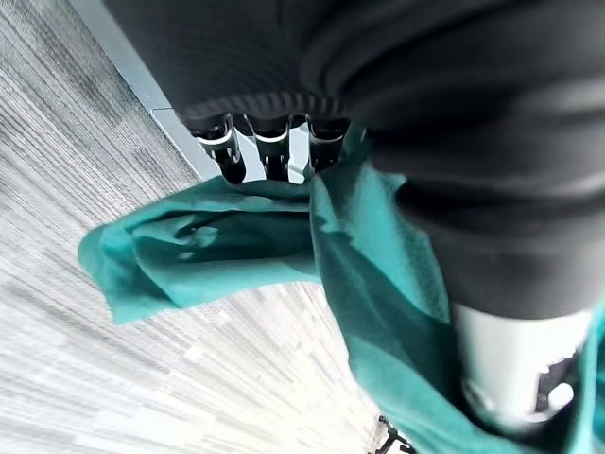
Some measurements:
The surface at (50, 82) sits 42.4 centimetres from the camera.
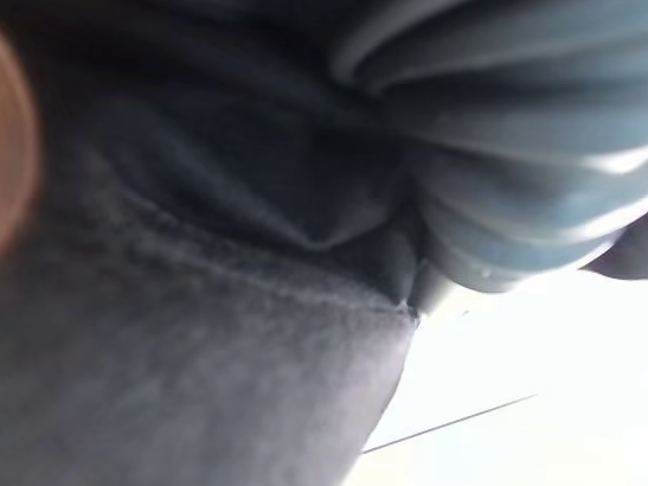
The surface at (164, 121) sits 6.6 centimetres from the camera.
